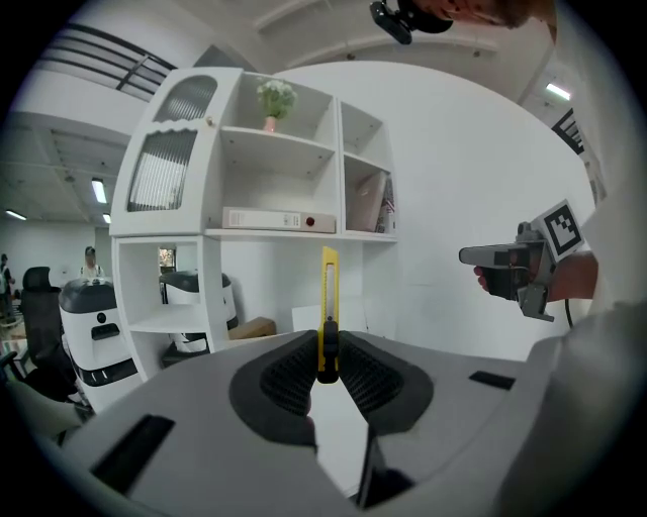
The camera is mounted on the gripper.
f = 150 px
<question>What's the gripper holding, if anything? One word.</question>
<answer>Knife</answer>
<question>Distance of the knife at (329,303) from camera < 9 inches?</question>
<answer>yep</answer>
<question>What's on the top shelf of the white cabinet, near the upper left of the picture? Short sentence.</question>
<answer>It's a pink vase with white flowers and greenery.</answer>
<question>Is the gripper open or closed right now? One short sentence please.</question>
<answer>The gripper is closed on something.</answer>
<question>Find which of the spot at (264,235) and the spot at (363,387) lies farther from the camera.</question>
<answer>The spot at (264,235) is deeper.</answer>
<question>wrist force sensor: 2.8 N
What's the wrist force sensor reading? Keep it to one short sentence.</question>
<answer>The wrist force sensor reads 2.8 N.</answer>
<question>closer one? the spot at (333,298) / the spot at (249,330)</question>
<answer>That's the spot at (333,298).</answer>
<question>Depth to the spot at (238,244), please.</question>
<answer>53 inches from the camera.</answer>
